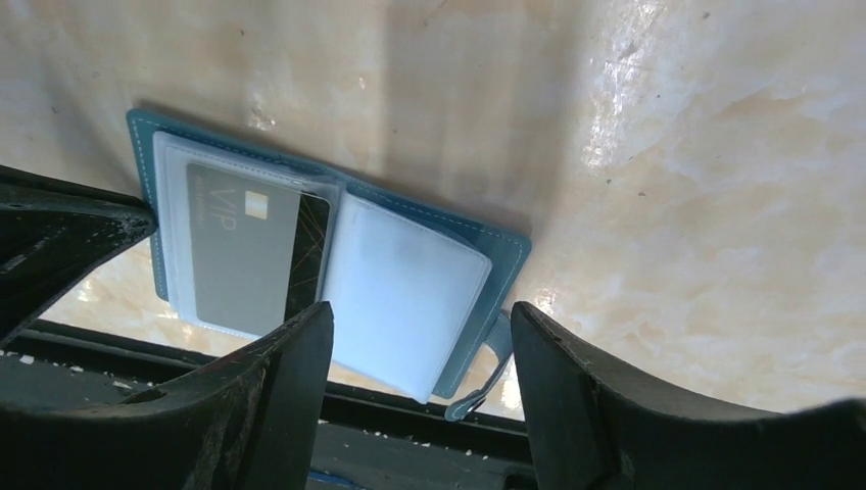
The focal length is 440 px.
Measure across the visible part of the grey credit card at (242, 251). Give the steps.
Actual span ≈ 5.7 cm
Opposite edges: (191, 243), (321, 265)
Span in pixels = √((321 − 191)² + (265 − 243)²) = 132 px
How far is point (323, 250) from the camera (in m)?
0.176
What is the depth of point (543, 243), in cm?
17.2
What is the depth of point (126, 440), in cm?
4.7
